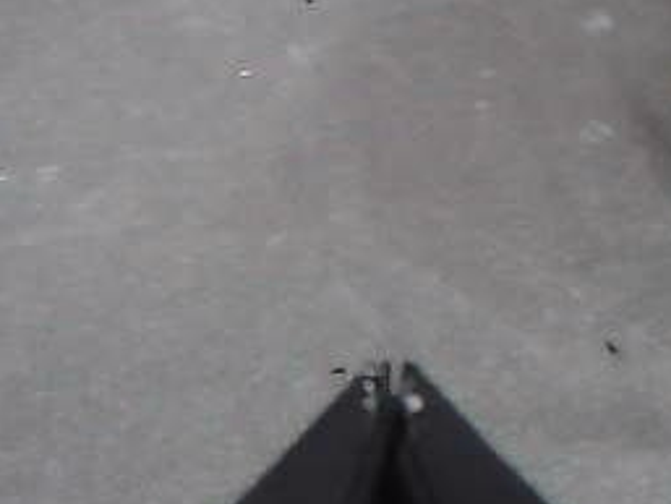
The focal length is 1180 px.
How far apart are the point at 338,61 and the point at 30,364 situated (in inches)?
7.28

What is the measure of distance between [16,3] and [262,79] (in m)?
0.15

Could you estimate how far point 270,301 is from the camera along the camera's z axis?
340 millimetres

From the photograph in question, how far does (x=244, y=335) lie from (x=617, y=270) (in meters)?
0.11

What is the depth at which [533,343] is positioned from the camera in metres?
0.31

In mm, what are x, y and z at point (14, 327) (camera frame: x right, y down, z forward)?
(-91, 21, 343)

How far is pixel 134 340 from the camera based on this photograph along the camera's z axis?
333 mm

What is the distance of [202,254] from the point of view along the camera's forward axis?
14.23 inches

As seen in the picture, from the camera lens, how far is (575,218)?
0.36 meters

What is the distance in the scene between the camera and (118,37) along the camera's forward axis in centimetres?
49.6

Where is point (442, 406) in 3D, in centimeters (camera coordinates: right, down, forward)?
(1.1, 1.5, 11.8)

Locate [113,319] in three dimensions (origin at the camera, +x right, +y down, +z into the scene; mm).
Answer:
(-63, 19, 341)

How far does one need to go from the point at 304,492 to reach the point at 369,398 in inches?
0.89

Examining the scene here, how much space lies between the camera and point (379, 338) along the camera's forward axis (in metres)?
0.32

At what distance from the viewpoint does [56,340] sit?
337mm

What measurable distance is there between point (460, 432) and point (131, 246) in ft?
0.88

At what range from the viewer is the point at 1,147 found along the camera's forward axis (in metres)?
0.43
